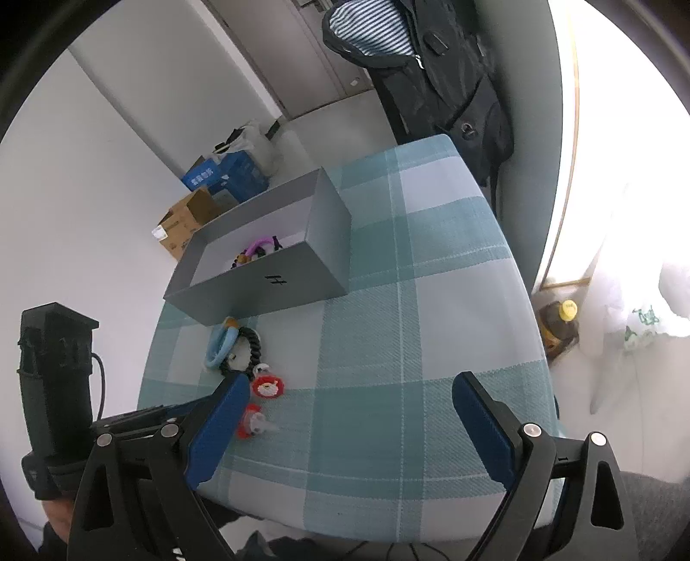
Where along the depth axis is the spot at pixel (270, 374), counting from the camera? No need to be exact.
18 centimeters
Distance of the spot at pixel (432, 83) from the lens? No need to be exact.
27 centimeters
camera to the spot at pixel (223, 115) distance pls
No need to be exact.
135 centimeters
